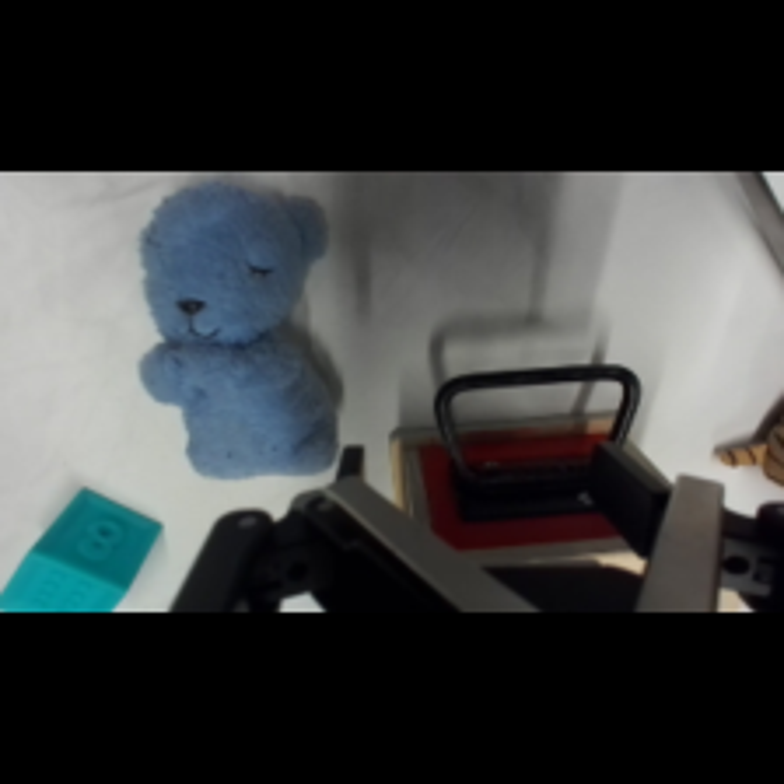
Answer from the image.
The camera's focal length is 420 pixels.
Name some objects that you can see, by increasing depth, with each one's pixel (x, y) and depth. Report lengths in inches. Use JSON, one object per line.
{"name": "blue teddy bear", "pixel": [225, 264], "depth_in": 6.9}
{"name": "teal block", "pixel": [92, 554], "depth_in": 10.1}

